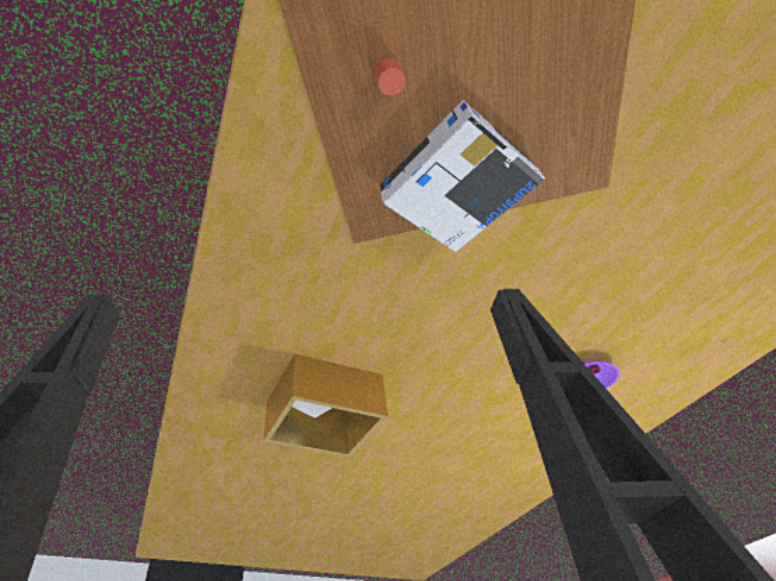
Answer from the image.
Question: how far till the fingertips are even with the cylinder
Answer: About 9.9in along the axis.

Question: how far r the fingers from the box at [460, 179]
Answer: About 11.8in straight-line.

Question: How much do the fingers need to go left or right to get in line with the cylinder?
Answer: 2.3in right, more or less.

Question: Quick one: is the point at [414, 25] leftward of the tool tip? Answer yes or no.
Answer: no

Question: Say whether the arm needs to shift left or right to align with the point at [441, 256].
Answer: Confirmed: right.

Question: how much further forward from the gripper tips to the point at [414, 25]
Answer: 11.0in ahead.

